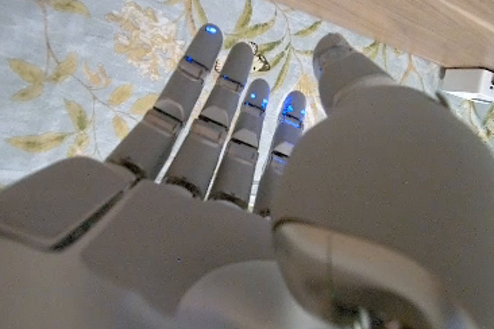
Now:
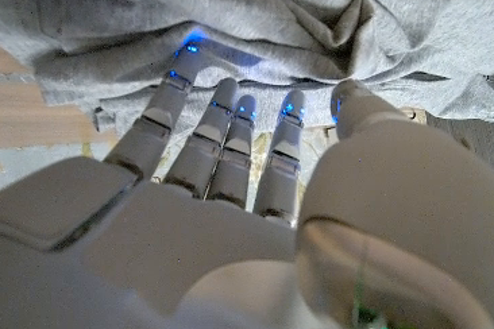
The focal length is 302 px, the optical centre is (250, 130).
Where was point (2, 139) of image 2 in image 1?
out of view
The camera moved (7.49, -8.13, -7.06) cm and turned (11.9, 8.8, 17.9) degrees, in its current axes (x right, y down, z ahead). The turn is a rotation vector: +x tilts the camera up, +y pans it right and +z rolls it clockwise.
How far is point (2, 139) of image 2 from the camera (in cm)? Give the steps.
In image 1: out of view, so can't triangulate
Estimated depth ≈ 33.9 cm
